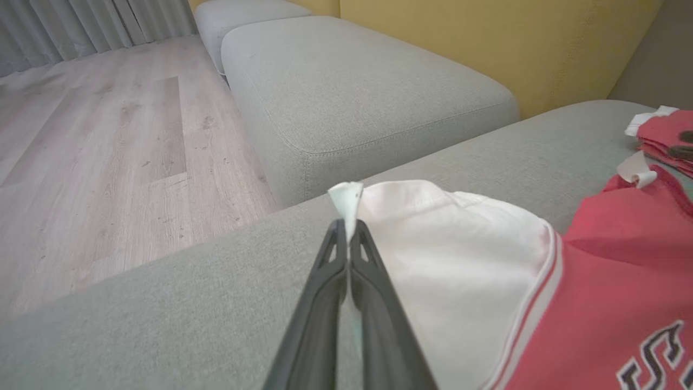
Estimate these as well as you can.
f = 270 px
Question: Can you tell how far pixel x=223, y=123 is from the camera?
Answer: 123.6 centimeters

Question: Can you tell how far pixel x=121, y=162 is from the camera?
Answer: 103.8 centimeters

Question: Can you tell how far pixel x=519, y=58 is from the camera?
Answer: 62.2 centimeters

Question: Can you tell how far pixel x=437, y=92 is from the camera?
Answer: 54.5 centimeters

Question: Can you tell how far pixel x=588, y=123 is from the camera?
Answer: 41.5 centimeters

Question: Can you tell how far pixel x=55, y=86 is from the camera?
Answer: 175.9 centimeters

